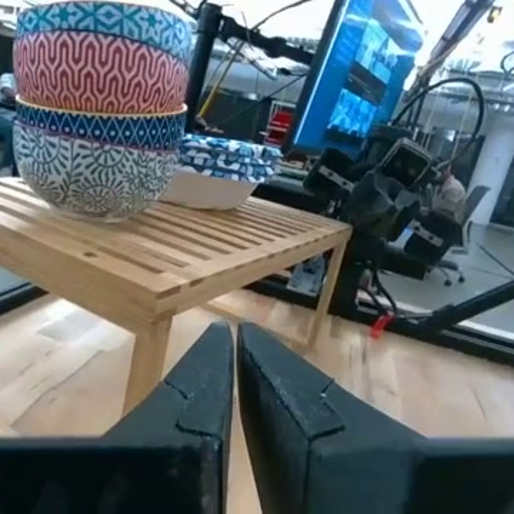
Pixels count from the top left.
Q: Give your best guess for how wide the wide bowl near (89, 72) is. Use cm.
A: 4.2cm
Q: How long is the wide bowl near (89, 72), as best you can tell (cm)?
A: 10.8cm
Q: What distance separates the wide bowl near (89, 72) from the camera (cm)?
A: 26.7cm
